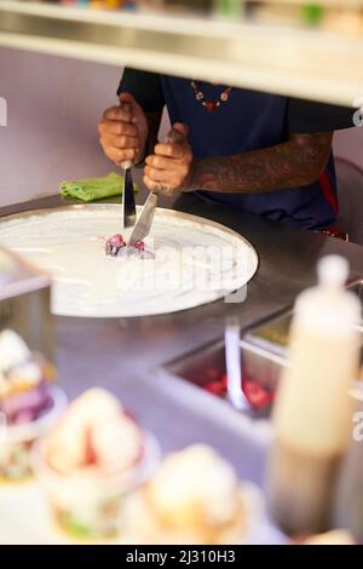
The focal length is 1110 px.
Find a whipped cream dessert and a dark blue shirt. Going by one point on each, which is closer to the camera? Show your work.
Whipped cream dessert: pixel (190, 501), depth ~ 117.2 cm
Dark blue shirt: pixel (249, 136), depth ~ 226.7 cm
Compare the depths: 117.2 < 226.7
Closer: whipped cream dessert
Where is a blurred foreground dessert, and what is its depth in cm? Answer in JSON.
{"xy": [93, 464], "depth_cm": 123.1}
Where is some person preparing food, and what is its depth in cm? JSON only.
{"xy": [229, 147], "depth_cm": 229.1}
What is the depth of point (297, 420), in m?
1.194
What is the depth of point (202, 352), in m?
1.544
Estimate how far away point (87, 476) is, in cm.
121.6
